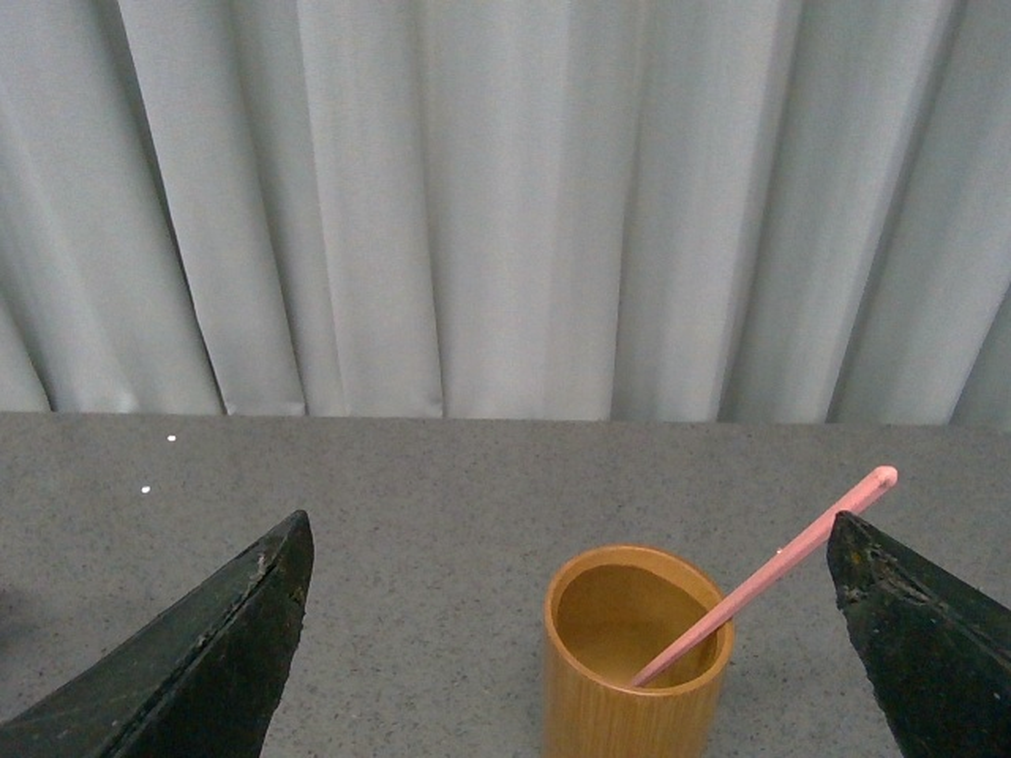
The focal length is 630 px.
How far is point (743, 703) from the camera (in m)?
0.373
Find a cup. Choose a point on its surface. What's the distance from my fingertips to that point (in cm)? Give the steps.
Where the fingertips would meet: at (555, 528), depth ≈ 10.0 cm
Cup: at (620, 600), depth ≈ 32.2 cm
Ahead = object depth - fingertip depth = 32.2 - 10.0 = 22.2 cm
Right of the fingertips ≈ 5.0 cm
Down from the fingertips ≈ 8.7 cm
Straight-line distance = √(ahead² + right² + down²) = √(22.2² + 5.0² + 8.7²) = 24.4 cm
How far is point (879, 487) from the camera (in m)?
0.225
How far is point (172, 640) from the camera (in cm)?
7.1
